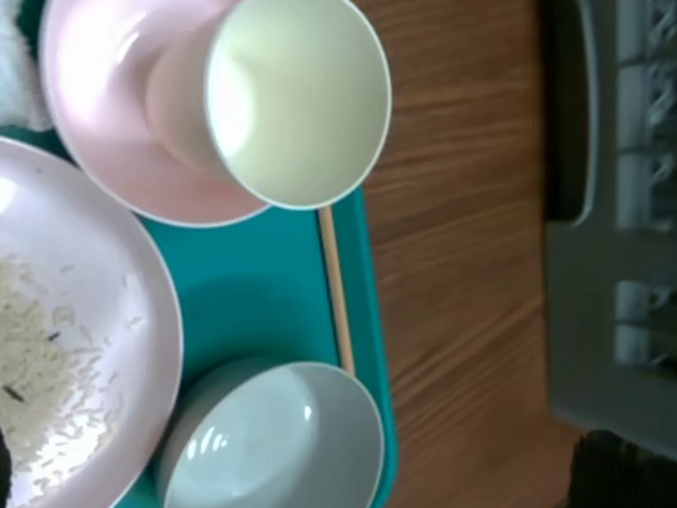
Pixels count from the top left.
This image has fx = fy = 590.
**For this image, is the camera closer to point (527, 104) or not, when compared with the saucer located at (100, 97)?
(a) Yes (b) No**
b

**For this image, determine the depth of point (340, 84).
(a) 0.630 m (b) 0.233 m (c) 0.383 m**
b

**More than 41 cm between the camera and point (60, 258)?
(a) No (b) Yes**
a

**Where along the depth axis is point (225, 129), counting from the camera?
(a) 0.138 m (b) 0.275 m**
b

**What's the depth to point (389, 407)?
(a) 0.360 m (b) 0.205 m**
a

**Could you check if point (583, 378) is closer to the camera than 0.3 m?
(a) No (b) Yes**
a

